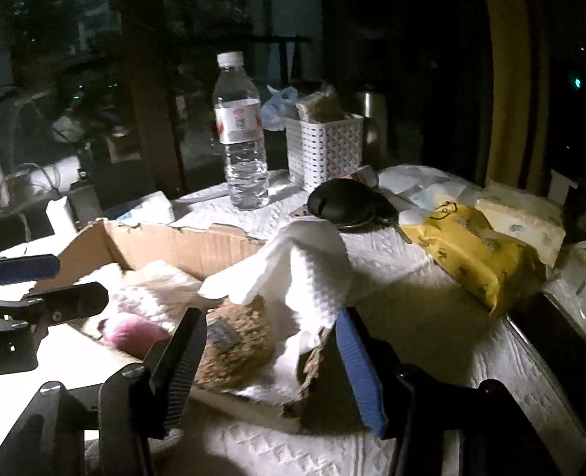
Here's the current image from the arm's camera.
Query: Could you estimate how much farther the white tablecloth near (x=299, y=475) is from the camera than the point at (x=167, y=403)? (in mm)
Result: 76
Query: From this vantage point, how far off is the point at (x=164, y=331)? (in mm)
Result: 186
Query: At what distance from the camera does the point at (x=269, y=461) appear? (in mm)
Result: 155
